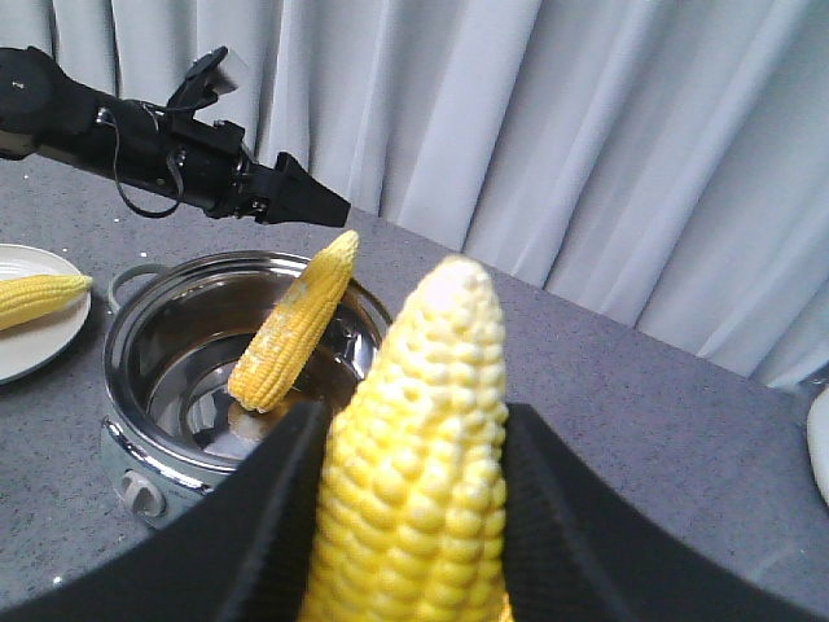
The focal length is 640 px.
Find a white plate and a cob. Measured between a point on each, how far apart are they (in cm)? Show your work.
White plate: at (30, 344), depth ≈ 63.9 cm
Cob: at (35, 297), depth ≈ 63.6 cm
Gap across the image ≈ 4.7 cm
Depth gap = 63.9 - 63.6 = 0.3 cm
Total distance = √(gap across the image² + depth gap²) = √(4.7² + 0.3²) = 4.7 cm
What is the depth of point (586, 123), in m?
0.71
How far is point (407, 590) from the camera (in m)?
0.10
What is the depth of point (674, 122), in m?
0.70
